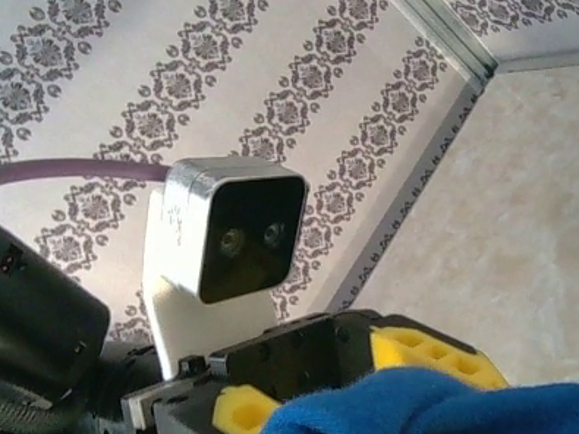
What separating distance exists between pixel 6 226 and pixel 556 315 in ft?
1.96

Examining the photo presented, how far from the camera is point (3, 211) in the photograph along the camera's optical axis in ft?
2.23

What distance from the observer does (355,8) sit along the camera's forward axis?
80.3 cm

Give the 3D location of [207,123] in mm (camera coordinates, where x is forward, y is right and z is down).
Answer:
(752, -102, -117)

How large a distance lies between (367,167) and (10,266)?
0.67 meters

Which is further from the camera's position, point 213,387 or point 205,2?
point 205,2

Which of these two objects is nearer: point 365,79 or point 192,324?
point 192,324

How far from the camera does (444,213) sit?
0.73 meters

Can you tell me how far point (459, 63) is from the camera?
867 millimetres

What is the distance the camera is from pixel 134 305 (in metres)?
0.75

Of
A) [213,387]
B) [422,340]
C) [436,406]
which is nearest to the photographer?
[436,406]

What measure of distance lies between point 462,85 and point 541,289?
446 millimetres

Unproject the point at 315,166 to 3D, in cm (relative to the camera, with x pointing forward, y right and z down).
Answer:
(81.6, 3.9, -7.0)

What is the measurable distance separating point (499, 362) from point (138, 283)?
0.45 m

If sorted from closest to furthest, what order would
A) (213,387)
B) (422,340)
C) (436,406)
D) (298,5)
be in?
1. (436,406)
2. (213,387)
3. (422,340)
4. (298,5)

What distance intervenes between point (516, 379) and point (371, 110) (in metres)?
0.46

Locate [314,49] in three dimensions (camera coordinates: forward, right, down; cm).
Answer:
(79.0, 3.5, -22.6)

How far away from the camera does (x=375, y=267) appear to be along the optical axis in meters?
0.78

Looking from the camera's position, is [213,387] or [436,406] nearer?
[436,406]

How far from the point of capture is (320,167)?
2.688 feet

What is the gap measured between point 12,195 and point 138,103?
0.582ft

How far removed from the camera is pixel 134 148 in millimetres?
723

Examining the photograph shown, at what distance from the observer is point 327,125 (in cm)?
81.4
